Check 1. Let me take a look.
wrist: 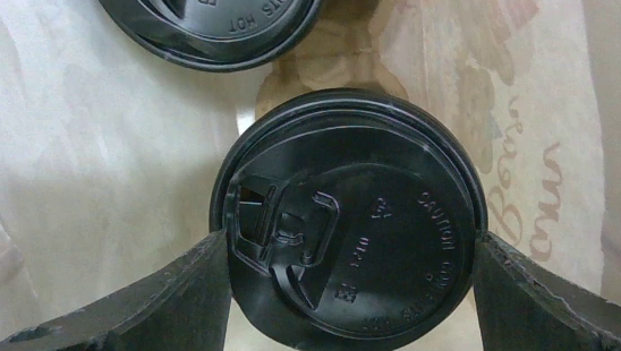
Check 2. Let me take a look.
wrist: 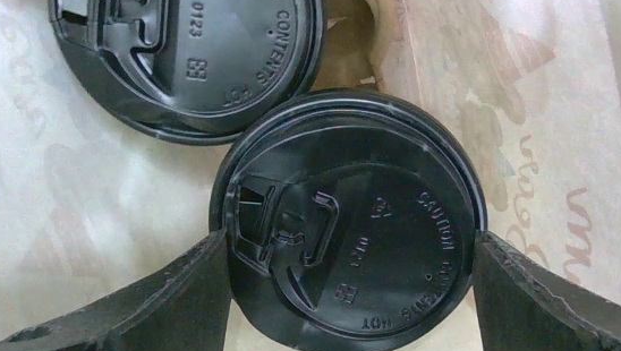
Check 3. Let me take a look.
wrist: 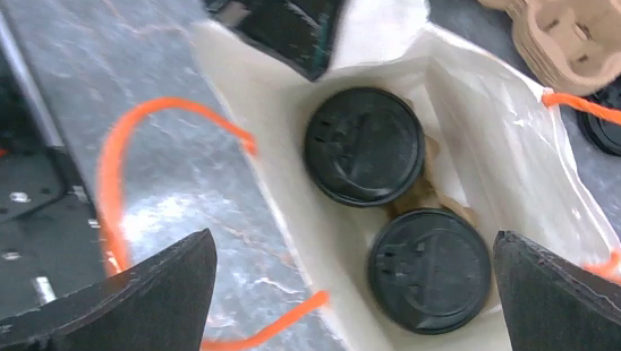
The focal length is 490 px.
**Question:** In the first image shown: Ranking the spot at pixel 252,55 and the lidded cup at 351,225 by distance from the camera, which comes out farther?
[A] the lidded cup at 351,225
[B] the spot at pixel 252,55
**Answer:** [B] the spot at pixel 252,55

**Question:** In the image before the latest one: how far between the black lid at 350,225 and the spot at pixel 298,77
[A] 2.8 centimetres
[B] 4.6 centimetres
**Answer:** [B] 4.6 centimetres

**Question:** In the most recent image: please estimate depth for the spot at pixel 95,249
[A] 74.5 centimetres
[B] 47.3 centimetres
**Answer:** [B] 47.3 centimetres

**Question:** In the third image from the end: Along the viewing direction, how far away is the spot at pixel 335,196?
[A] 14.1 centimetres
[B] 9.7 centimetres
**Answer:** [A] 14.1 centimetres

